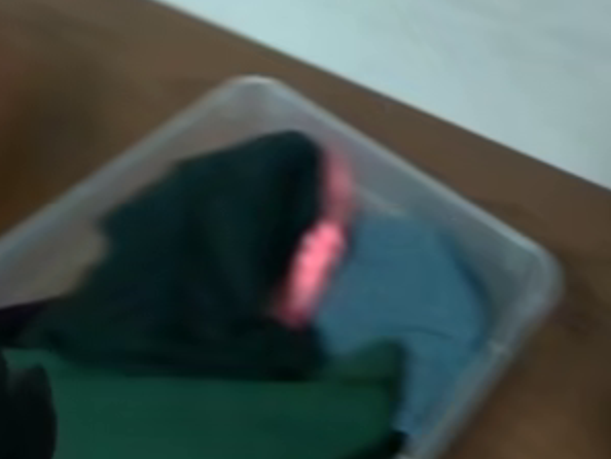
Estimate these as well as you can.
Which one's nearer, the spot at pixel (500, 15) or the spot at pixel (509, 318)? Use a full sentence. Out of the spot at pixel (500, 15) and the spot at pixel (509, 318), closest to the camera is the spot at pixel (509, 318).
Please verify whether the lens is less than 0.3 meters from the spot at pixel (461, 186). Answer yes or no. No
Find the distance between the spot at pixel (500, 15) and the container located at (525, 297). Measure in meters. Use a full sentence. A straight line from the spot at pixel (500, 15) to the container located at (525, 297) would be 0.261 meters long.
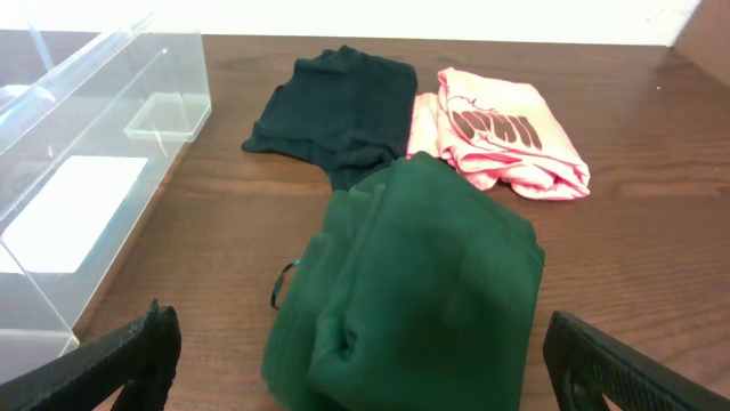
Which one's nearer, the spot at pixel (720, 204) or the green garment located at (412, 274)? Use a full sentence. Out of the spot at pixel (720, 204) and the green garment located at (412, 274), closest to the camera is the green garment located at (412, 274).
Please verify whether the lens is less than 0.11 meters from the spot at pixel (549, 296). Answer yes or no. No
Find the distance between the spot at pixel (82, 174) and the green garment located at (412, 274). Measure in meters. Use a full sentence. A straight line from the spot at pixel (82, 174) to the green garment located at (412, 274) would be 0.207 meters long.
